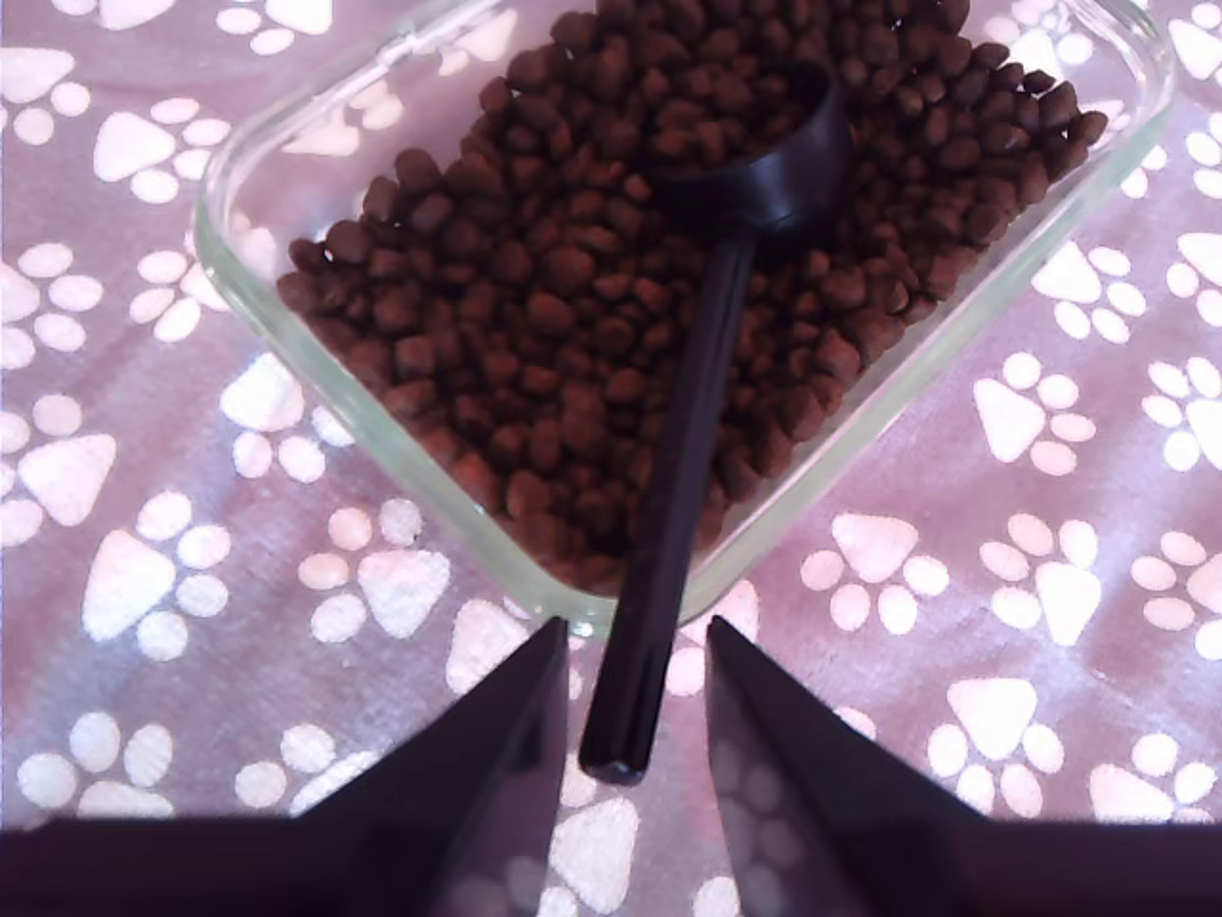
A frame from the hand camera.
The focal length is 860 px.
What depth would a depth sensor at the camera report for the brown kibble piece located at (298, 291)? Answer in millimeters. Close to 166 millimeters.
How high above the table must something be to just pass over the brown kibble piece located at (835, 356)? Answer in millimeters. Its top is 49 millimeters up.
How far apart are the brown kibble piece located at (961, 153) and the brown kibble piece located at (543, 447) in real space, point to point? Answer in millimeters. Approximately 123 millimeters.
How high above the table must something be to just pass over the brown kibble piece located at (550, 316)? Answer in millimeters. It reaches 36 millimeters.
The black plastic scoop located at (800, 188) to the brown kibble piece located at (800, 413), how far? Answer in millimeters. approx 51 millimeters
